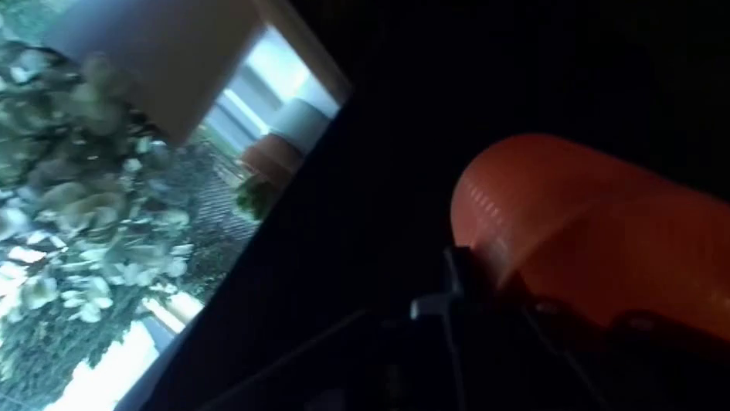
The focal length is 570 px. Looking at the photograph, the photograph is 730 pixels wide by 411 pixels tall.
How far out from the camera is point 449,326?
119 millimetres

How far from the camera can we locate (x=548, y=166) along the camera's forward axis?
0.527ft

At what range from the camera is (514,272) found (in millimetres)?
140

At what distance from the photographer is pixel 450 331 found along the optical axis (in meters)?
0.117

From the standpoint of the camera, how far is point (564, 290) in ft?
0.590

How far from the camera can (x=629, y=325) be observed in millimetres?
118

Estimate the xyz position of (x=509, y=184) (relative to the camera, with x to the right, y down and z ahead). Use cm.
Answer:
(4.1, -0.6, 16.2)

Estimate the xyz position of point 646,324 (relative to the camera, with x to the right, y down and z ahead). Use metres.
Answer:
(0.059, 0.025, 0.117)

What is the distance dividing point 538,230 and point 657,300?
65 mm

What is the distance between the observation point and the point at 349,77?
1.380ft

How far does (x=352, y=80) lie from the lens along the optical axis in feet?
1.381

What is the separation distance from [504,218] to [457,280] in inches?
0.87

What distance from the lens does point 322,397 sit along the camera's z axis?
9.6 cm

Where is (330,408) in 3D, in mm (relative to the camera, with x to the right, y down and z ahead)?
(-6, 36, 100)
